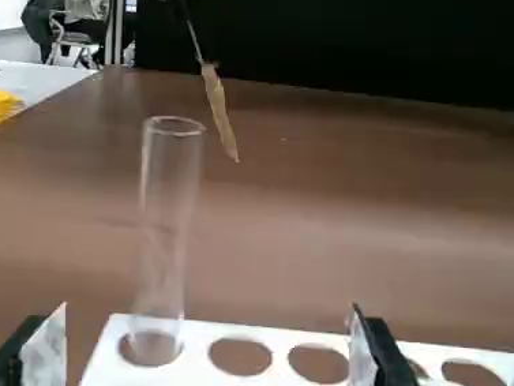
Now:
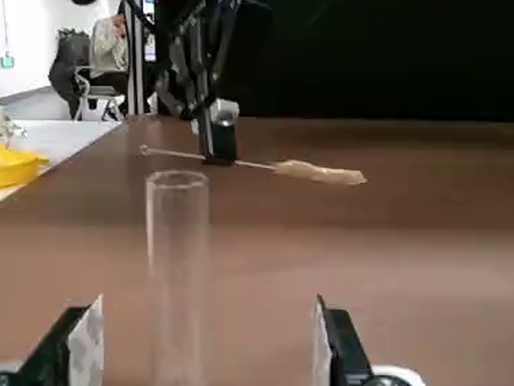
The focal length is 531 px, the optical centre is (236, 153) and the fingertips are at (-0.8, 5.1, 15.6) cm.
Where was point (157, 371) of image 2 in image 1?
[137, 297]
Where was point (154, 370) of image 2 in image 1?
[134, 296]
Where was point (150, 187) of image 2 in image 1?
[147, 131]
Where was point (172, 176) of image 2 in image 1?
[169, 122]
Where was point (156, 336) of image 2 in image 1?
[137, 269]
